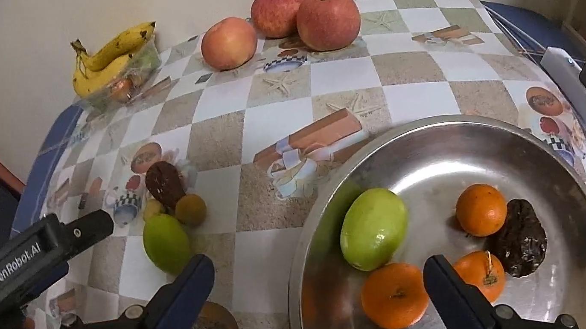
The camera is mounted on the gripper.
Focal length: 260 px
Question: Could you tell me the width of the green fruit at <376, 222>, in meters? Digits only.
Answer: 0.036

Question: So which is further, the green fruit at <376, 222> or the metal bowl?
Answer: metal bowl

